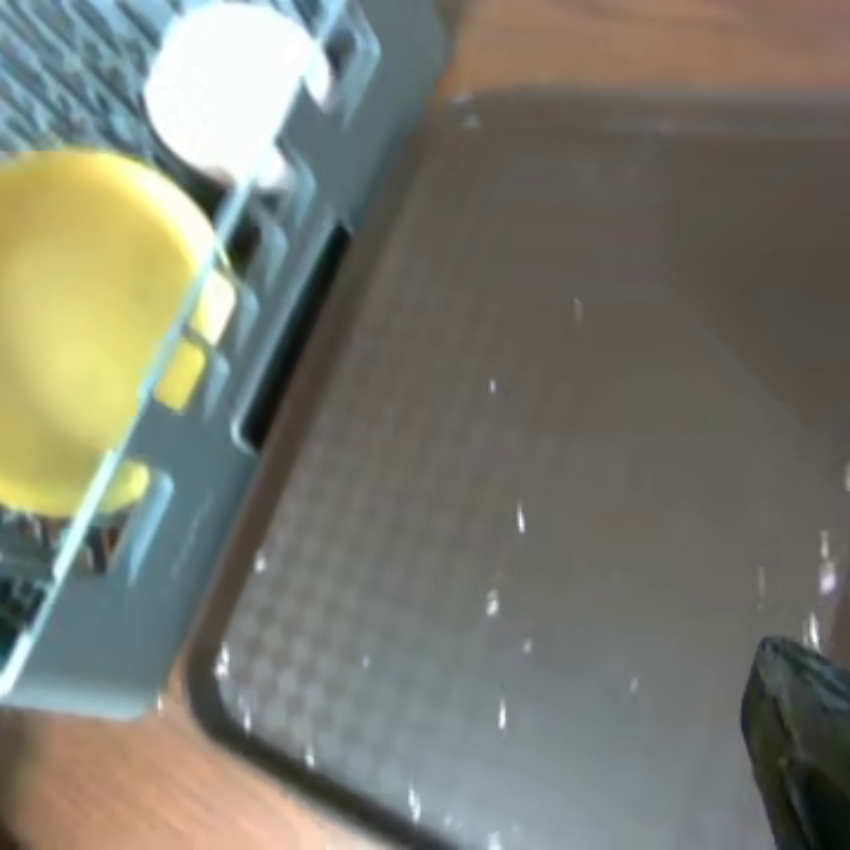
> Would the yellow plate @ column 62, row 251 remain out ahead of the end effector after it moves 200 millimetres forward?
Yes
> Distance between end-effector fingertips and the black tray @ column 629, row 338?
Estimated at 326 millimetres.
> what's the side-to-side gap from the fingers to the yellow plate
Approximately 152 millimetres to the left.
